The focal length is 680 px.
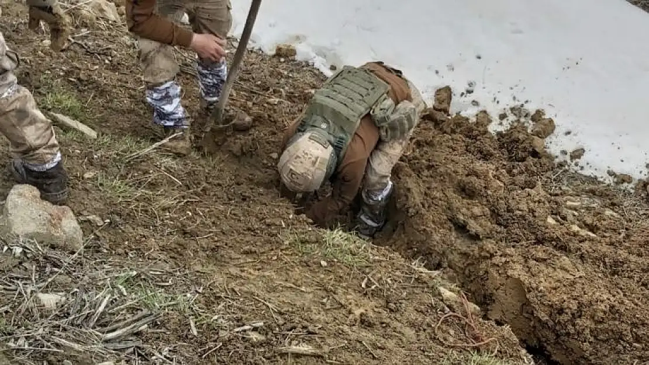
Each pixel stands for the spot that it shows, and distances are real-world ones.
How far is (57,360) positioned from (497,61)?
4208 mm

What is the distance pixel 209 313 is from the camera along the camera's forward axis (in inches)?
108

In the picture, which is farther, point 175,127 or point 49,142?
point 175,127

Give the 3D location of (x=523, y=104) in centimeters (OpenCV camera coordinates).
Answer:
(152, -60, 520)

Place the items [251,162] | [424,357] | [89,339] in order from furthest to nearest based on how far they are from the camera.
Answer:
[251,162] → [424,357] → [89,339]

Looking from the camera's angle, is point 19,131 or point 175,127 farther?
point 175,127

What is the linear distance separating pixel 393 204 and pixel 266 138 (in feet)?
3.09

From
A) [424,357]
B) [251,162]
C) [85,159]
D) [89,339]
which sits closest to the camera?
[89,339]

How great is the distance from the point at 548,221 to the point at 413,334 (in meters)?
1.60

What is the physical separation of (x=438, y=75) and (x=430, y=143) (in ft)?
2.97

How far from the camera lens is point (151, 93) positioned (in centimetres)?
385

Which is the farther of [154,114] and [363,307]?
[154,114]

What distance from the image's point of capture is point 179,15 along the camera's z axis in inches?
153

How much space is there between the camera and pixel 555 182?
4.71 m

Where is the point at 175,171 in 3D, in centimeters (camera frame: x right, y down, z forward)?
(-83, -6, 376)

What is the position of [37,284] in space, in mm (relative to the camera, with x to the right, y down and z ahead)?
(-1113, 395, 2637)

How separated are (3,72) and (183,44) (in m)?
1.07

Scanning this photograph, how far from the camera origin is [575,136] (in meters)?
5.00

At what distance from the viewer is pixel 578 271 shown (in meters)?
3.85

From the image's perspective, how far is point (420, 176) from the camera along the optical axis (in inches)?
179

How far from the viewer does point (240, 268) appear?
10.4ft

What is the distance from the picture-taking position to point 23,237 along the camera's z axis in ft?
9.18

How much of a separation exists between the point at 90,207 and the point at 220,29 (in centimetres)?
141
